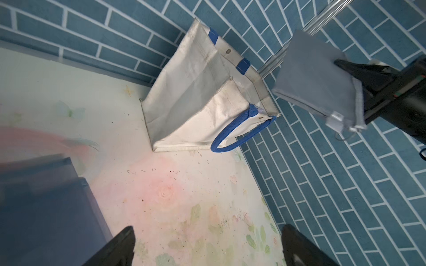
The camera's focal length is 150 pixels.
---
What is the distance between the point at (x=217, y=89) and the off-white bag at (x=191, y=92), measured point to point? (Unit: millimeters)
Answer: 69 mm
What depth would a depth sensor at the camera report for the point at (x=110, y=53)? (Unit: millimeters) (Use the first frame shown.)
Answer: 362 mm
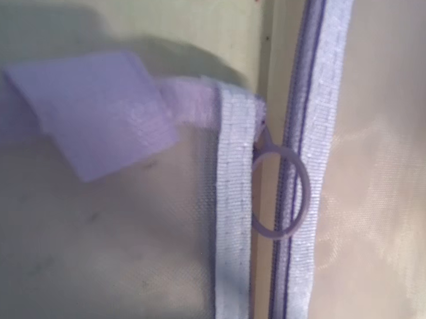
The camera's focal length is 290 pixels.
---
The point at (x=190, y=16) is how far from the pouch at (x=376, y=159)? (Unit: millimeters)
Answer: 74 mm
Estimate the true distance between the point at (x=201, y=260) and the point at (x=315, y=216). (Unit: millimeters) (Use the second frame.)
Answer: 36 mm
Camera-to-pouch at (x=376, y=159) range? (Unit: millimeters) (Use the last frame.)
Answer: 99 mm
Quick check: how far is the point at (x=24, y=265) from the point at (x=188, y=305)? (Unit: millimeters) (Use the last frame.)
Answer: 40 mm
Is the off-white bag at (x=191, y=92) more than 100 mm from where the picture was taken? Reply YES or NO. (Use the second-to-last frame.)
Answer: YES
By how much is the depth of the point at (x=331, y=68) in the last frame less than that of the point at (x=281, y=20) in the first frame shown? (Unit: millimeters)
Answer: 423 mm
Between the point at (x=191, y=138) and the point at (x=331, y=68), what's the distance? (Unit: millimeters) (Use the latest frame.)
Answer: 41 mm
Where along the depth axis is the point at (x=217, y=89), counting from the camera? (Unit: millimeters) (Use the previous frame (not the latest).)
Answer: 266 mm
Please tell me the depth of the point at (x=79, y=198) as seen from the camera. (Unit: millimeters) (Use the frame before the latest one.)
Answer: 235 mm
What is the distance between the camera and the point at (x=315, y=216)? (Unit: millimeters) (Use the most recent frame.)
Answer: 82 mm
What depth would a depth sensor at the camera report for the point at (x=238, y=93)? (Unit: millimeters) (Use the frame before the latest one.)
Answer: 269 mm
